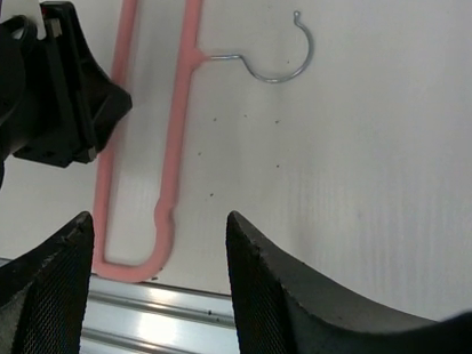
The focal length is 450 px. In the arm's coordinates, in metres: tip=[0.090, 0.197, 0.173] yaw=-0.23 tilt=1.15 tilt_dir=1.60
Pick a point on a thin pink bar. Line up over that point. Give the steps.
Thin pink bar: at (191, 57)
Spot straight below the gripper: (288, 239)
Gap right in the picture ≈ -0.066 m
Gap up in the picture ≈ 0.140 m
Picture right, in the arm's axes = (cos(yaw), sin(yaw)) = (cos(-0.23), sin(-0.23)) = (0.974, -0.228)
Picture up, in the arm's axes = (-sin(yaw), cos(yaw)) = (0.228, 0.974)
Move = gap right × picture right + gap up × picture up = -0.066 × (0.974, -0.228) + 0.140 × (0.228, 0.974) = (-0.032, 0.151) m
Goal = tip + move = (0.090, 0.197) + (-0.032, 0.151) = (0.058, 0.348) m
Distance to move = √((-0.032)² + 0.151²) = 0.154 m
Lined up already (within 0.02 m)? 0.154 ≥ 0.02, so no
